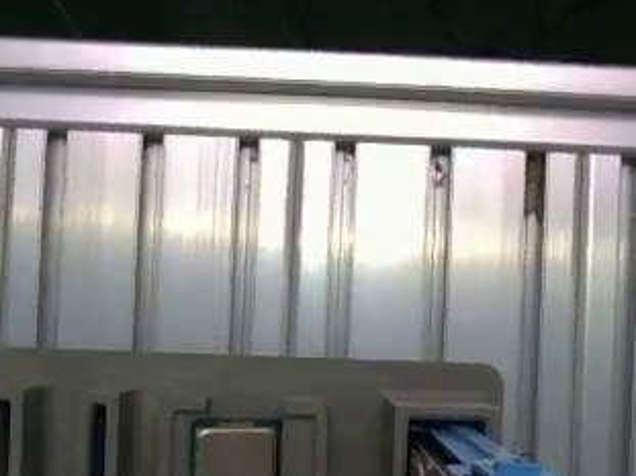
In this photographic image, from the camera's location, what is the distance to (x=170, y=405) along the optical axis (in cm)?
31.4

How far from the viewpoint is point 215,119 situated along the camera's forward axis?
0.345 m

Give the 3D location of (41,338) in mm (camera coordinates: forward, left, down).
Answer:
(336, 114, 42)

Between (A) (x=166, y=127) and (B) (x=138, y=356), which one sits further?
(A) (x=166, y=127)

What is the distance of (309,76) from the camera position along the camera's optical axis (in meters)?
0.344

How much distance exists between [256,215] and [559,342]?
13.7 cm

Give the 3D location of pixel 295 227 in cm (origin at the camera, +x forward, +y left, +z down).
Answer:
(34.1, 0.9, -0.4)

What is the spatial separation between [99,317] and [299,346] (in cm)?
8.3

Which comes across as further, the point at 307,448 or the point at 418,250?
the point at 418,250

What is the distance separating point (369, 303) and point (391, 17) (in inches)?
36.68

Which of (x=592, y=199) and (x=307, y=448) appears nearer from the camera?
(x=307, y=448)

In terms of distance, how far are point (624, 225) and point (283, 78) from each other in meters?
0.156

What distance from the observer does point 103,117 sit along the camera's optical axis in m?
0.344

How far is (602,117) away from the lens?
13.53 inches

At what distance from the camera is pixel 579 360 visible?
33.3 cm

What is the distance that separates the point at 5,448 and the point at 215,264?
10.8cm

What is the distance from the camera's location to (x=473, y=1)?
1.199 metres

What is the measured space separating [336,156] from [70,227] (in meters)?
0.114

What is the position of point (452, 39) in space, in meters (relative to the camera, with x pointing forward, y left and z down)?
(1.194, -0.195, -0.283)

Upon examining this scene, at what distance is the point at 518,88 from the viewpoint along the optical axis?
344mm

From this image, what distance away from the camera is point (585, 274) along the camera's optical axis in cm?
33.6
